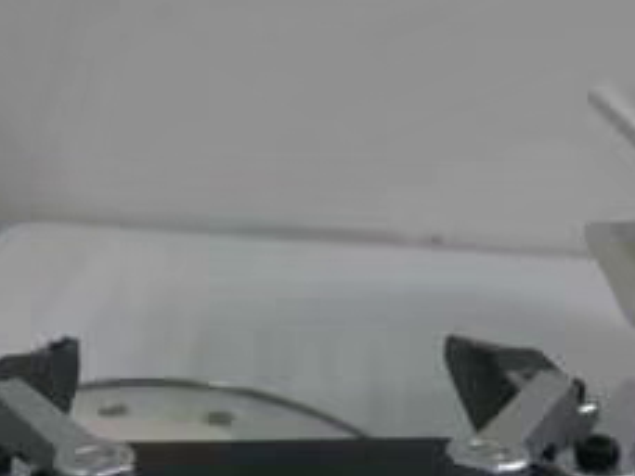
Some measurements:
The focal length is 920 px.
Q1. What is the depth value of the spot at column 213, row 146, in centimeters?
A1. 69.0 centimeters.

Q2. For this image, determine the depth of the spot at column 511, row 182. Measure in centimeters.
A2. 69.2 centimeters.

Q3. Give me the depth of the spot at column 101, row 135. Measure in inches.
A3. 27.1 inches.

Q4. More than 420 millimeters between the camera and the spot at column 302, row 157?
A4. Yep.

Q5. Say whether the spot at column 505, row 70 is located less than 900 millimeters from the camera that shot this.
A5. Yep.

